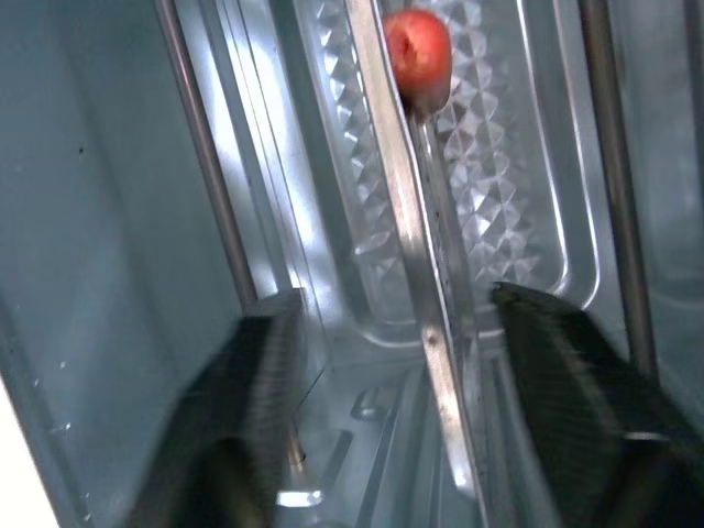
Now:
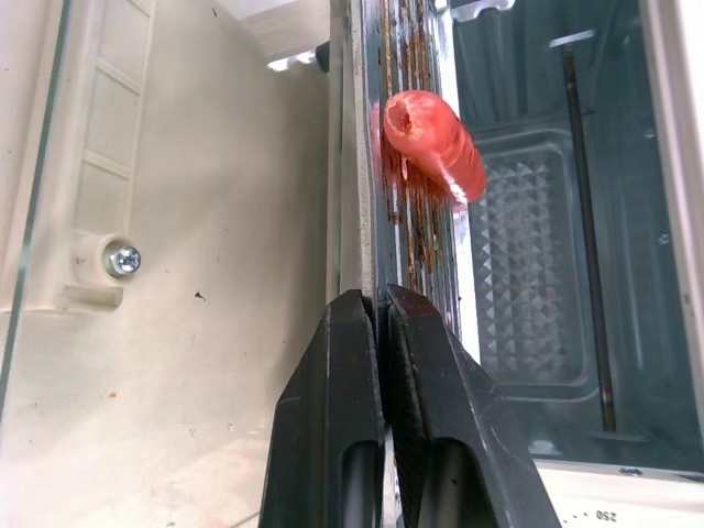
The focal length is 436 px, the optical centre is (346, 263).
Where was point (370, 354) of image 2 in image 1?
on the gripper
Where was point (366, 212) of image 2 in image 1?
moved
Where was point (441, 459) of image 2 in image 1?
on the gripper
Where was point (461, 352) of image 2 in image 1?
on the gripper
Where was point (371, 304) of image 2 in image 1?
on the gripper
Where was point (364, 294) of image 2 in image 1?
on the gripper
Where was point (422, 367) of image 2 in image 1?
on the gripper
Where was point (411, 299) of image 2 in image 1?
on the gripper
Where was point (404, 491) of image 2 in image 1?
on the gripper
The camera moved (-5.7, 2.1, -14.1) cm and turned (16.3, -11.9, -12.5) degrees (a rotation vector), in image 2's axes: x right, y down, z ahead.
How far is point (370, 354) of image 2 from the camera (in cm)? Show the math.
Same point in image 1: it moves with the camera, so can't triangulate
Estimated depth: about 7.0 cm
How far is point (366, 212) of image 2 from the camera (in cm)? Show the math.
Same point in image 1: it moved, so can't triangulate
Estimated depth: about 9.8 cm
